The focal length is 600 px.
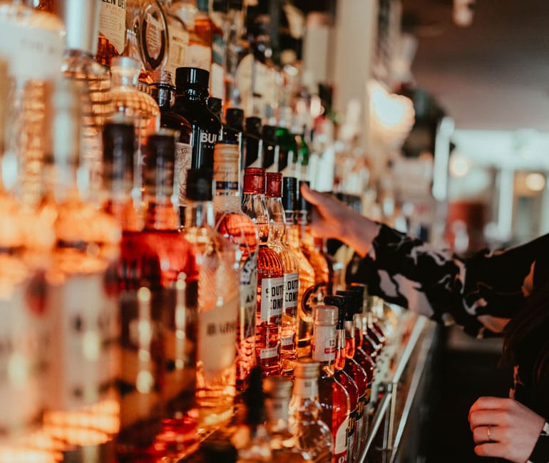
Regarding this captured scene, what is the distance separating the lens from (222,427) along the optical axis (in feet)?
2.30

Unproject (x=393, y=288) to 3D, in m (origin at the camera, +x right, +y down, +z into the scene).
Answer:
(0.34, 0.16, 1.74)

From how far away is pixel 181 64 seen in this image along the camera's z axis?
1170 millimetres

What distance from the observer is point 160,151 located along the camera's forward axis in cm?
60

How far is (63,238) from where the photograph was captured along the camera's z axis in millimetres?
544

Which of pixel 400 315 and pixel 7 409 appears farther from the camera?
pixel 400 315

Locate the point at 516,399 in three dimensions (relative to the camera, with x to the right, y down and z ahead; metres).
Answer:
(0.61, 0.42, 1.52)

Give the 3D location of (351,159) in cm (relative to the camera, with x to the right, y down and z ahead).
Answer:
(35, -33, 272)

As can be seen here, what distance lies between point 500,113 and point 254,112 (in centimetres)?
1064

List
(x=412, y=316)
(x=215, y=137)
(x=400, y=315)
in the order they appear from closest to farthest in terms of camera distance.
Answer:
1. (x=215, y=137)
2. (x=400, y=315)
3. (x=412, y=316)

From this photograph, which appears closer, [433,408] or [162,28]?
[162,28]

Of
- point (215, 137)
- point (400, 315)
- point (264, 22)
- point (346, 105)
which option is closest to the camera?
point (215, 137)

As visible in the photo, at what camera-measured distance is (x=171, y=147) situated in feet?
2.00

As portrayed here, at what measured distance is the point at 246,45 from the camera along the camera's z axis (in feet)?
5.03

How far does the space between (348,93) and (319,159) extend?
190 cm

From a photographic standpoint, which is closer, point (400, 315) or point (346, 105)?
point (400, 315)

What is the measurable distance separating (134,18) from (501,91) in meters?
8.98

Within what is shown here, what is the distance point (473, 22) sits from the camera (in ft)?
18.6

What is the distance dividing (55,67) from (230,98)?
834mm

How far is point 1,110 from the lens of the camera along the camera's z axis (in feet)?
1.71

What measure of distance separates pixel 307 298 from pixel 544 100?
32.1ft

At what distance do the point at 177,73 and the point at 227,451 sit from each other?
56cm

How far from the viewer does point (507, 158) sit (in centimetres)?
1819
